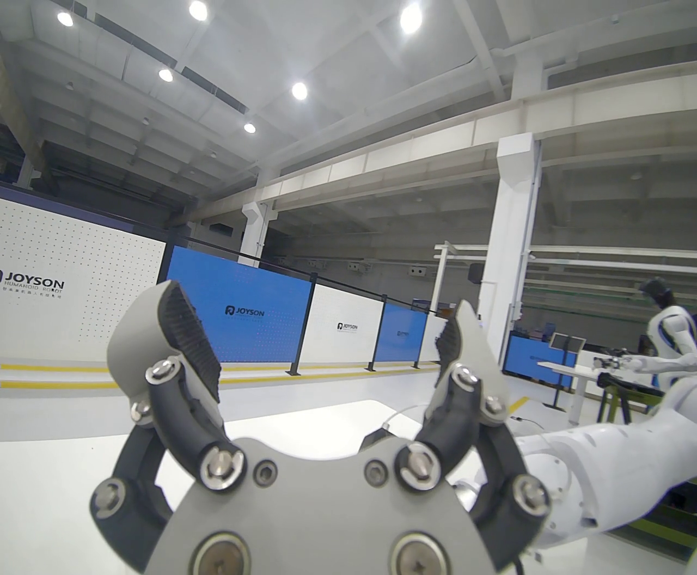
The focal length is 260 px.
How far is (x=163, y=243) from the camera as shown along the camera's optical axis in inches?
74.13

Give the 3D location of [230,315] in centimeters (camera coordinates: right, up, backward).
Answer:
(-88.6, -22.1, -232.4)

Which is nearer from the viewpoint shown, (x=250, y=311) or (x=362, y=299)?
(x=250, y=311)

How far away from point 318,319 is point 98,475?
272.9cm

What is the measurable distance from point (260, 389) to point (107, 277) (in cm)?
141.2

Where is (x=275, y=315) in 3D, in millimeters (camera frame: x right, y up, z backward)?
(-552, -251, -2646)

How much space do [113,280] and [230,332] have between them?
96.5 cm

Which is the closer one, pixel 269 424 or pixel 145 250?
pixel 269 424

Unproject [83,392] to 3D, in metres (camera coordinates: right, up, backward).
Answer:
(-1.507, -0.622, -1.497)

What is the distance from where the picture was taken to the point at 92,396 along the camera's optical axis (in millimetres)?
1492

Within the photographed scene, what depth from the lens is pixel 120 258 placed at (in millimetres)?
1717

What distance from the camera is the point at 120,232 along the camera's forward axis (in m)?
1.694

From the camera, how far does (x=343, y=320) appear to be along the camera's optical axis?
10.983 ft

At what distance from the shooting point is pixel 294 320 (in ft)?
9.237

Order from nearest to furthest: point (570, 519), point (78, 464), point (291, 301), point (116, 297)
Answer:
point (570, 519) < point (78, 464) < point (116, 297) < point (291, 301)

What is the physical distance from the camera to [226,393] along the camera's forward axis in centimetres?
201.6

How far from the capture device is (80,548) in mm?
230

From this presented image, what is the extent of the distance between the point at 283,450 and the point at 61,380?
74.64 inches

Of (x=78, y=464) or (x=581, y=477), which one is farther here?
(x=78, y=464)

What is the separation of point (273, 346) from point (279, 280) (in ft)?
2.236

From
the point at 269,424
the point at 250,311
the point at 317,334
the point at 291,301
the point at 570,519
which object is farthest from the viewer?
the point at 317,334

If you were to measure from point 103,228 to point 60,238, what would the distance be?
0.236 m

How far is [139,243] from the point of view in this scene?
70.13 inches
